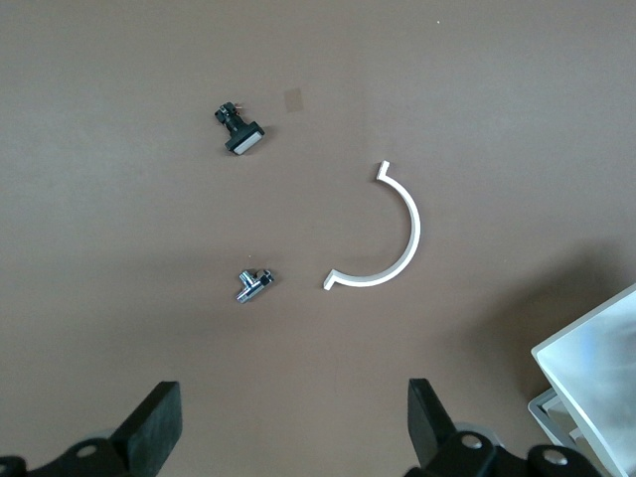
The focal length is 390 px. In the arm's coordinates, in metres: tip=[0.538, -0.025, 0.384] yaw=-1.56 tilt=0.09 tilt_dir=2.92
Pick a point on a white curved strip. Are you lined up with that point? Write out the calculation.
White curved strip: at (336, 277)
Spot straight below the gripper: (319, 239)
Gap right in the picture ≈ 0.023 m
Gap up in the picture ≈ -0.050 m
Picture right, in the arm's axes = (cos(yaw), sin(yaw)) = (cos(-1.56), sin(-1.56)) = (0.011, -1.000)
Picture up, in the arm's axes = (-sin(yaw), cos(yaw)) = (1.000, 0.011)
Move = gap right · picture right + gap up · picture up = 0.023 · (0.011, -1.000) + (-0.050) · (1.000, 0.011) = (-0.050, -0.024) m
Target = tip + move = (0.538, -0.025) + (-0.050, -0.024) = (0.488, -0.049) m
Length of the move = √((-0.050)² + (-0.024)²) = 0.055 m
Lined up (within 0.02 m)? 0.055 ≥ 0.02, so no
